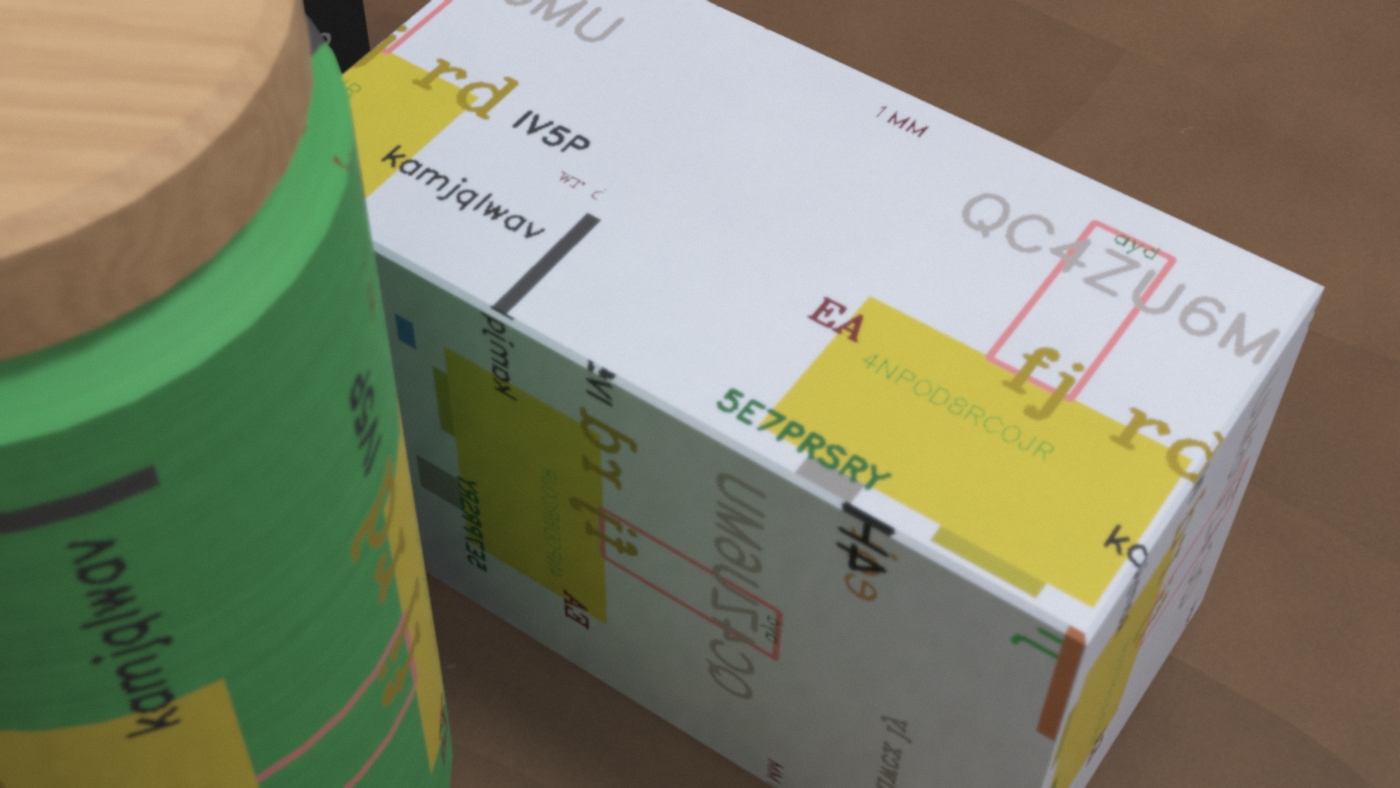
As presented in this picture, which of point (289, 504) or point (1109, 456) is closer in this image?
point (289, 504)

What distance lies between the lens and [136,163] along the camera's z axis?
157 millimetres

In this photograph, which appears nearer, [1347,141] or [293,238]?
[293,238]

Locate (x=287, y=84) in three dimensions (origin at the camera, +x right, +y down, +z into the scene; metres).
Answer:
(-0.036, -0.027, 0.172)

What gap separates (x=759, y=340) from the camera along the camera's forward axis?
0.24 m

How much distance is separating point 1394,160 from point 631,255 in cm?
18.3

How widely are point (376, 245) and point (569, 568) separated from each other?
55 millimetres

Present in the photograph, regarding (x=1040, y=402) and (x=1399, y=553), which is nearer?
(x=1040, y=402)

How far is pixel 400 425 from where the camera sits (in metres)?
0.23

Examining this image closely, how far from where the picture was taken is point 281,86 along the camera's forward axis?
170 millimetres

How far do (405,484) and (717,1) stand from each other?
0.19 m

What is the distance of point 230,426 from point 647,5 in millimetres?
121

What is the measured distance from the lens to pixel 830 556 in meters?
0.23

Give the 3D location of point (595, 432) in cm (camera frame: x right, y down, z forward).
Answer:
(-1.3, 0.5, 24.7)

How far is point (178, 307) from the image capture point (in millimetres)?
169

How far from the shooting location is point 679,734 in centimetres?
29.0

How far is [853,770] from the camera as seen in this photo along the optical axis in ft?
0.87
